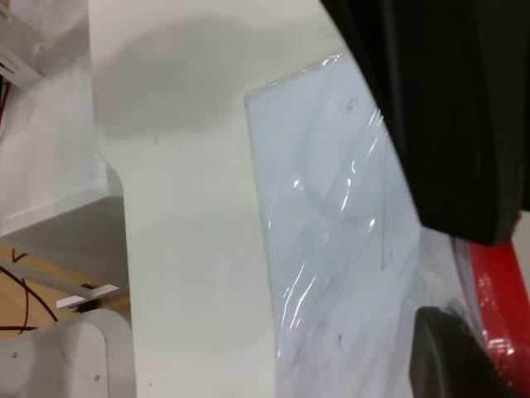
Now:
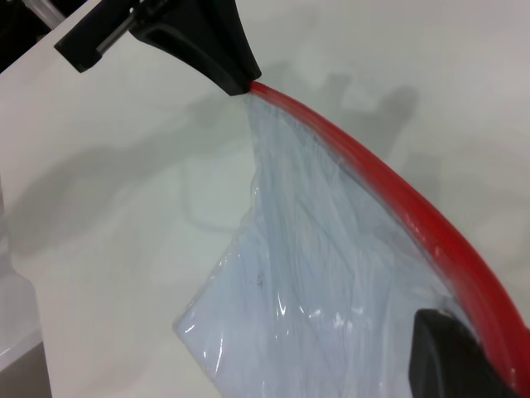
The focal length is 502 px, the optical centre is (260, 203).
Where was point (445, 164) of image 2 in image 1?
out of view
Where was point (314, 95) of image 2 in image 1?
out of view
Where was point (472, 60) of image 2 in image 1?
out of view
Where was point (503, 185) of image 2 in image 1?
out of view
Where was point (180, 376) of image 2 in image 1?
[304, 380]
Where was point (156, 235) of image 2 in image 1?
[293, 179]
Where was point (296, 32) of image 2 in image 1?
out of view
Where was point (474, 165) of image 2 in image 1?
out of view
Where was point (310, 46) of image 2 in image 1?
out of view
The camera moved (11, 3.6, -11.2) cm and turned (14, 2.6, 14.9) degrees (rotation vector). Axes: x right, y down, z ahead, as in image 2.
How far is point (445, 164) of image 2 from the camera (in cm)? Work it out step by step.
Match in image 1: out of view, so can't triangulate
Depth: about 36.1 cm
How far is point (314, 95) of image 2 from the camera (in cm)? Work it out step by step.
Match in image 1: out of view, so can't triangulate
Depth: about 45.2 cm
